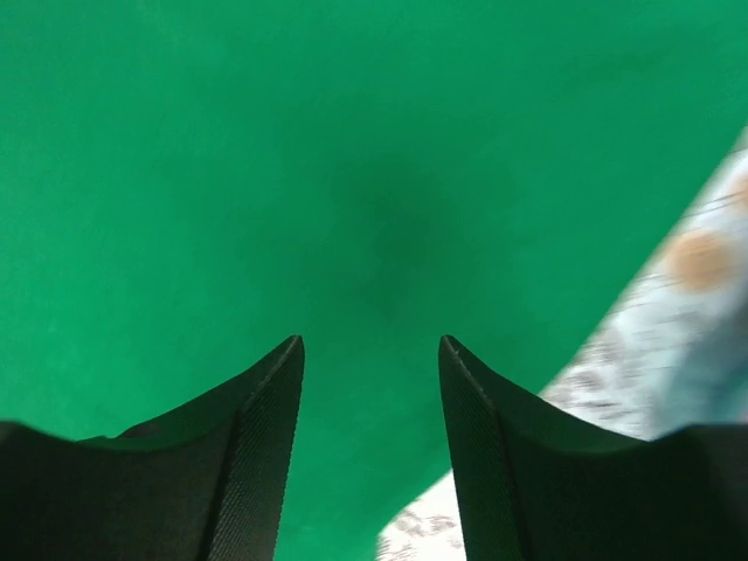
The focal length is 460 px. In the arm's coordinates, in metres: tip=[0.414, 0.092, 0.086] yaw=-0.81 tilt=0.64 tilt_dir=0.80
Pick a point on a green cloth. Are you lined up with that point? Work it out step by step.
Green cloth: pixel (372, 180)
Going straight down, the gripper lands at: (376, 289)
Offset right in the image ≈ -0.002 m
Offset up in the image ≈ 0.052 m
Image right, in the arm's axes = (cos(yaw), sin(yaw)) = (cos(-0.81), sin(-0.81)) = (0.689, -0.724)
Image up, in the arm's axes = (-sin(yaw), cos(yaw)) = (0.724, 0.689)
Move = offset right × image right + offset up × image up = -0.002 × (0.689, -0.724) + 0.052 × (0.724, 0.689) = (0.036, 0.037) m
New position = tip + move = (0.414, 0.092) + (0.036, 0.037) = (0.450, 0.129) m
Distance to move = √(0.036² + 0.037²) = 0.052 m
Lined up (within 0.02 m)? 0.052 ≥ 0.02, so no
